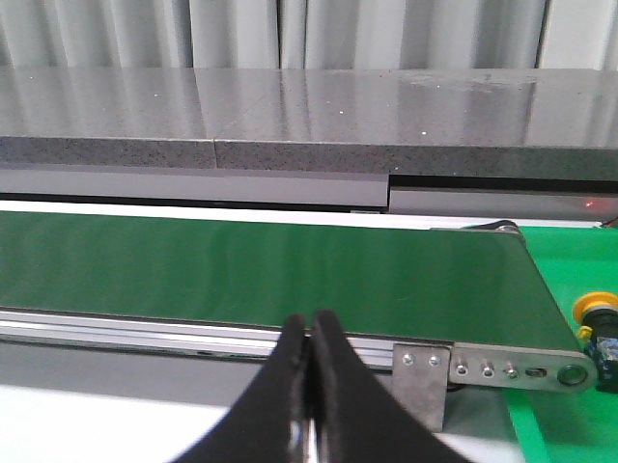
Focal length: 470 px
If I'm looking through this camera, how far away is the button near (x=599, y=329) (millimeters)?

356 mm.

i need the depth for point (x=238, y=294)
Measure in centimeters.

34 cm.

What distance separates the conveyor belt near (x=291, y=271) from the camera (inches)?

14 in.

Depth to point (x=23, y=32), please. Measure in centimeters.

125 cm.

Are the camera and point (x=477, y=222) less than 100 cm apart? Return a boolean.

True

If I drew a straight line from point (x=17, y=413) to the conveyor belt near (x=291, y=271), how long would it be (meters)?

0.21 m.

